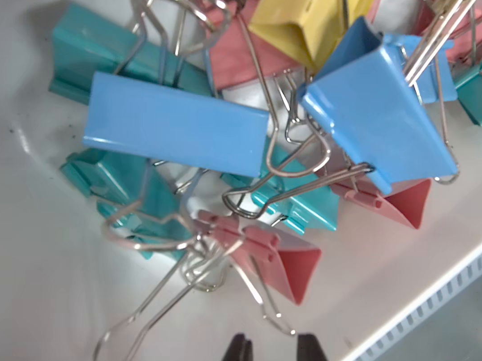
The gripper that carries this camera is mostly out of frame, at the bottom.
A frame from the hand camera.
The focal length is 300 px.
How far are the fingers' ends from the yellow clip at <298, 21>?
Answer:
8.9 centimetres
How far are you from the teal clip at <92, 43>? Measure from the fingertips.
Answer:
10.1 centimetres
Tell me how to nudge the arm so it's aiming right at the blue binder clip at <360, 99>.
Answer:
right by 2.2 centimetres / up by 7.1 centimetres
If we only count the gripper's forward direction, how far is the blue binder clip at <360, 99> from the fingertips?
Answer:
1.5 centimetres
